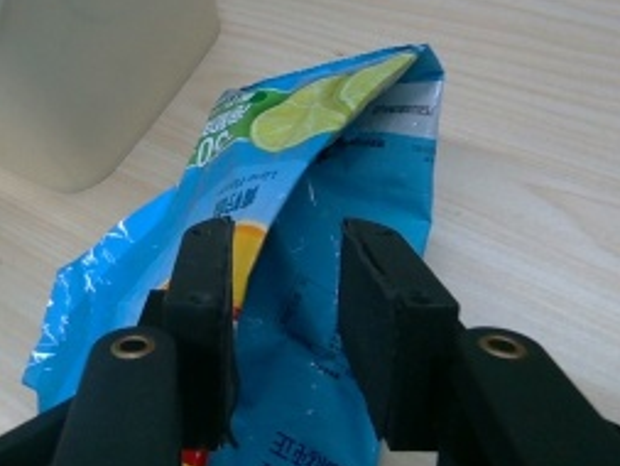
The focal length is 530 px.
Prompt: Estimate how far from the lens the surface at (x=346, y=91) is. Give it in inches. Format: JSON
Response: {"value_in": 6.3}

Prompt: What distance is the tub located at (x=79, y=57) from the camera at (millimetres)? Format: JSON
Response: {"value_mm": 203}

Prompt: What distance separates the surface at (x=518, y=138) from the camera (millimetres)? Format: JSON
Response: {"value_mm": 250}

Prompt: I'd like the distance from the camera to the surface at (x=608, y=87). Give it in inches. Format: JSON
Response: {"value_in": 10.2}

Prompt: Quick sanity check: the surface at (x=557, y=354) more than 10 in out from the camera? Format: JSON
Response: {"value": false}

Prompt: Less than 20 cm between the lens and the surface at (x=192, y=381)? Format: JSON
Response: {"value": true}

